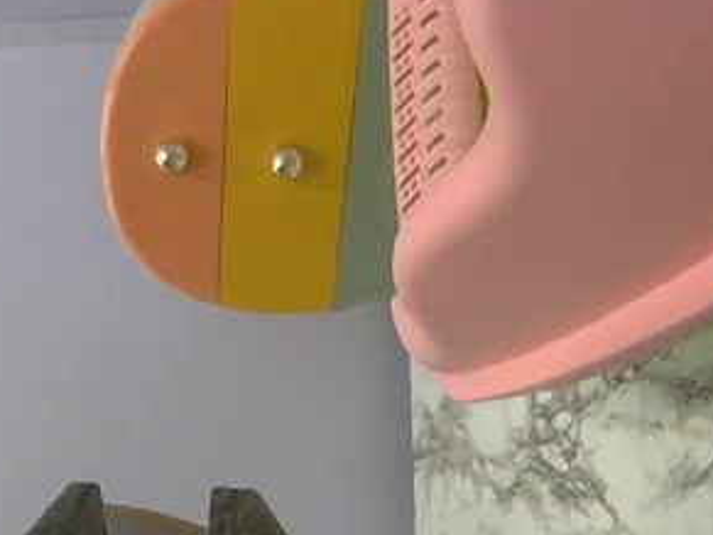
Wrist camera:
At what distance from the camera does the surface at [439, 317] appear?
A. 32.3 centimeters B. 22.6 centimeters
A.
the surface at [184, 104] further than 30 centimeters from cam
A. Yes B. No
A.
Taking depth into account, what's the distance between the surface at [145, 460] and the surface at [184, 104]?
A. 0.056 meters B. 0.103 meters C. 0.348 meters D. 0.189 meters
C.
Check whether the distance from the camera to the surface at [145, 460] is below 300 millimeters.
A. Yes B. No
B.
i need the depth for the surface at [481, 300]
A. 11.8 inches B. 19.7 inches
A.
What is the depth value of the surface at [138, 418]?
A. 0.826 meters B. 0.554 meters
A.
